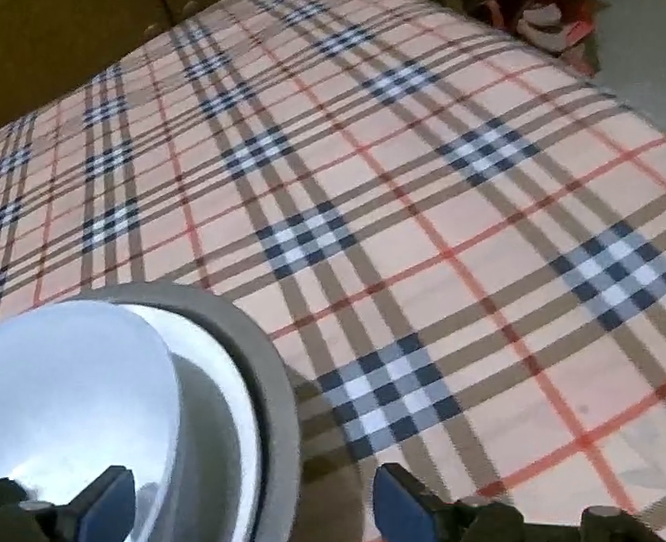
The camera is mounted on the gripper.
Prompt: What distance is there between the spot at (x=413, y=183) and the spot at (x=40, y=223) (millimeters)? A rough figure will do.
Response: 268

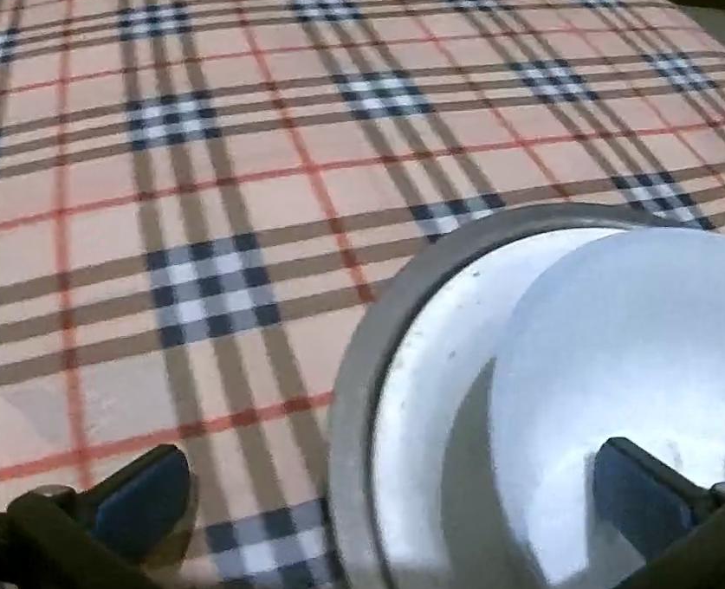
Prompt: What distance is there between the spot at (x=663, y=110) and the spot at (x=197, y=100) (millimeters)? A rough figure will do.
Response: 251

